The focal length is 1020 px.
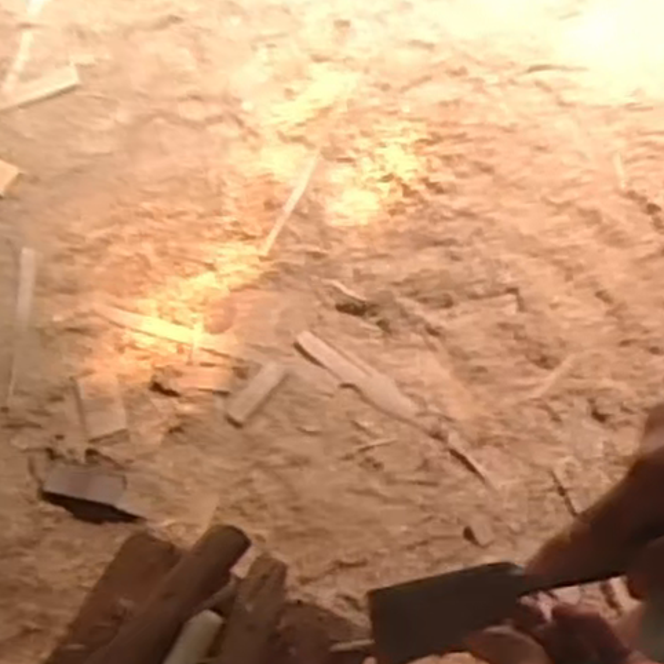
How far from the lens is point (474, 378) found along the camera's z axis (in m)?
1.398

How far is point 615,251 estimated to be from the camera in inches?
57.83

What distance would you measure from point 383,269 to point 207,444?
1.186 ft

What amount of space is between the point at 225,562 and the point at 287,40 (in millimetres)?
1276

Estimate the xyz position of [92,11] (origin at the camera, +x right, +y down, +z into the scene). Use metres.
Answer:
(-0.375, -0.502, 1.682)

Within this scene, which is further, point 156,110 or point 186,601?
point 156,110

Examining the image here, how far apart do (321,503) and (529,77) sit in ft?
2.535

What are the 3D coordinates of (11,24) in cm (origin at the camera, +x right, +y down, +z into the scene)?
(-49.7, -47.7, 167.0)

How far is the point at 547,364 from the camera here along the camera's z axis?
4.580ft

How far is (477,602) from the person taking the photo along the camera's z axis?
0.492 meters

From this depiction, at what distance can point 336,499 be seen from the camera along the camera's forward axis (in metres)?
1.303

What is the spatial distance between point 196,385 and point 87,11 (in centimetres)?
68.0

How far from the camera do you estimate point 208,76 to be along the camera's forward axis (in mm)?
1647

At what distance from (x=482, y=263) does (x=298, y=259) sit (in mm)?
266

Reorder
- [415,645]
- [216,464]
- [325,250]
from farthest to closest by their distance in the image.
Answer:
[325,250], [216,464], [415,645]

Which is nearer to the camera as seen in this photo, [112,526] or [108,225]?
[112,526]

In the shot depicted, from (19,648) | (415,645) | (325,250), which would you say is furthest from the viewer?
(325,250)

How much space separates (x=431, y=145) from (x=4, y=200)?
631 millimetres

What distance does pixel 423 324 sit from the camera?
144.2 cm

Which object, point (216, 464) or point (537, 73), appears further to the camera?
point (537, 73)

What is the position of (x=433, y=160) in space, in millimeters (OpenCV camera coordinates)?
(154, -258, 1559)

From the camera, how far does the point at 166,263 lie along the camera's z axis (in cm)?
149.6

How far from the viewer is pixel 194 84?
5.378ft
